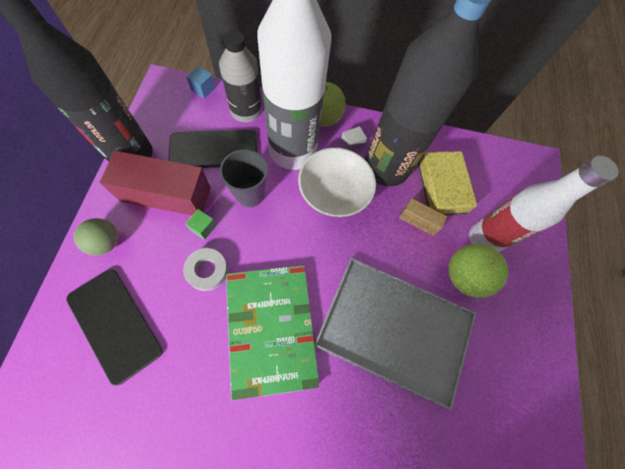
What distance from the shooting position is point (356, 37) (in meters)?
0.808

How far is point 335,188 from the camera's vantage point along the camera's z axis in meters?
0.584

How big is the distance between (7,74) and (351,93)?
770 millimetres

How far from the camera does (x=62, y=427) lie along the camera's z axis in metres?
0.438

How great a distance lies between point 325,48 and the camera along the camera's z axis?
386 mm

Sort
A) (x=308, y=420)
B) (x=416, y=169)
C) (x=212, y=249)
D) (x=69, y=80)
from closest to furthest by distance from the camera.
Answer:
(x=69, y=80)
(x=308, y=420)
(x=212, y=249)
(x=416, y=169)

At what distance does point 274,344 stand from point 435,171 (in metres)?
0.392

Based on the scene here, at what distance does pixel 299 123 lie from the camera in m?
0.478

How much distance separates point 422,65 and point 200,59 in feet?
5.693

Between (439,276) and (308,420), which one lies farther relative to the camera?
(439,276)

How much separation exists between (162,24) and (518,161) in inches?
78.80

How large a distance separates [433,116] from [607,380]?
5.154 feet

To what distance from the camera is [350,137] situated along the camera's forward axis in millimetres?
602

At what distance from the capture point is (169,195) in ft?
1.617

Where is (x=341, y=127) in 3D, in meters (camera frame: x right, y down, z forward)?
(0.055, -0.207, 0.636)

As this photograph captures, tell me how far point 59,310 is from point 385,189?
553mm

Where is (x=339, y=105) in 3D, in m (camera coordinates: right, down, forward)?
(0.048, -0.227, 0.581)

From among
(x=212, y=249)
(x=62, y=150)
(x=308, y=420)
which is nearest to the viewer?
(x=308, y=420)

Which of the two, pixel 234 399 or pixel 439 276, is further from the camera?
pixel 439 276

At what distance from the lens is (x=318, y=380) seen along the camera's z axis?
46.5 centimetres

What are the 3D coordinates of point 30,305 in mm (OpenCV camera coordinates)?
(-584, 146, 682)

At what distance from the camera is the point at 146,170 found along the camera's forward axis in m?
0.504
